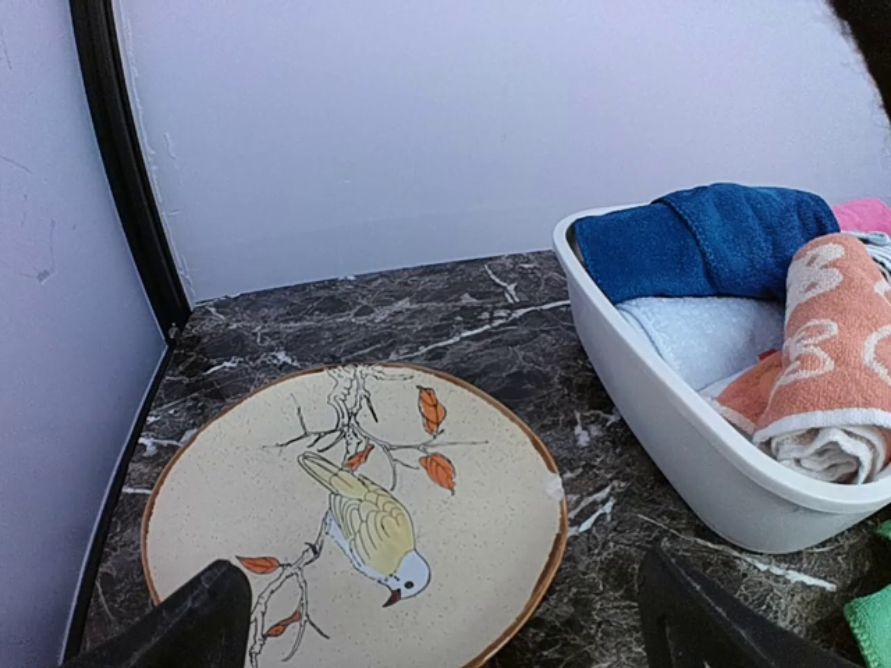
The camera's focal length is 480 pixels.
Prompt: gripper pushed 5 centimetres where it points... still short of the painted bird at <355, 522>?
Response: yes

Prompt: does the gripper need to shift left to line up with the painted bird at <355, 522>
Response: yes

